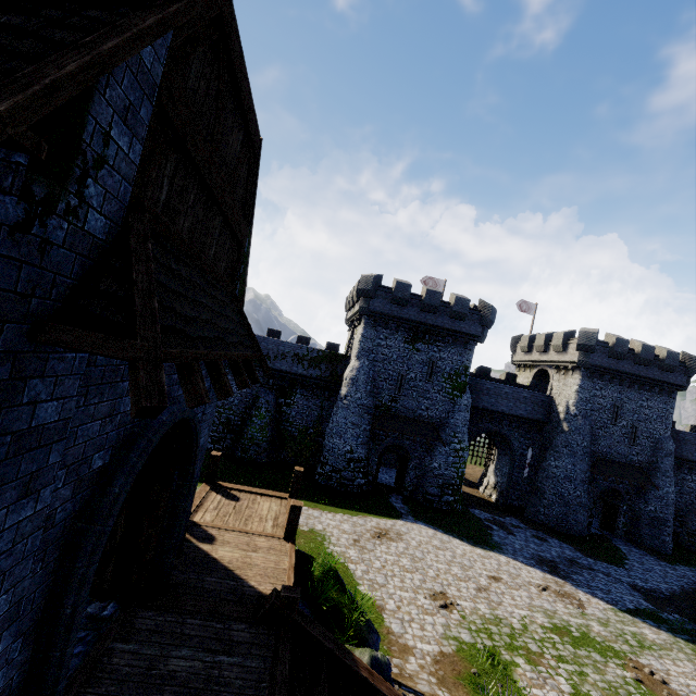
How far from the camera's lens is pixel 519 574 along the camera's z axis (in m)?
19.1

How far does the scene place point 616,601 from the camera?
18.4m

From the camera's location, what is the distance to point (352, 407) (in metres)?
27.5

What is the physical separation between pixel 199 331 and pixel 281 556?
7267mm

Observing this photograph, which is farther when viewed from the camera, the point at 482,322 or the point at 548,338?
the point at 548,338

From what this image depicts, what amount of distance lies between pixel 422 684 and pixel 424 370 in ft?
68.1

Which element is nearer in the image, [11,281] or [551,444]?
[11,281]

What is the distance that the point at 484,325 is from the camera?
28.9 metres

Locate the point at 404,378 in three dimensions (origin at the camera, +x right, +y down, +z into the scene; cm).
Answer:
(461, 255, 2864)

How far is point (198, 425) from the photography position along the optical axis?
6.23 metres

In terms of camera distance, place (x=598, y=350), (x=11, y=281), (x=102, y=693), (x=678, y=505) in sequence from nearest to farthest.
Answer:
(x=11, y=281)
(x=102, y=693)
(x=598, y=350)
(x=678, y=505)

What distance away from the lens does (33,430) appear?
8.32ft

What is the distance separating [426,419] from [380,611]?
16791mm

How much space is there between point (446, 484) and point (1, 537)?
29.4m

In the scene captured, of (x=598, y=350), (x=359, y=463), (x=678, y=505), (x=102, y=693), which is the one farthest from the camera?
(x=678, y=505)

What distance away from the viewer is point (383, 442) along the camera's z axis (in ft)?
93.3

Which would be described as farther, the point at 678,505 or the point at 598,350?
the point at 678,505

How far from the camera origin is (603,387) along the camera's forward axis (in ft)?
101

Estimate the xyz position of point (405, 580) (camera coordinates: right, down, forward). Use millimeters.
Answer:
(2638, 10727, 16078)

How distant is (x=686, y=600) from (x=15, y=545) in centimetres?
3285

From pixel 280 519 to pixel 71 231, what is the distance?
10.5 m

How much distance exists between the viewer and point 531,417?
3300 cm

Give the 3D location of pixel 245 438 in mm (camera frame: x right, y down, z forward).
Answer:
(-8426, 7445, 28531)
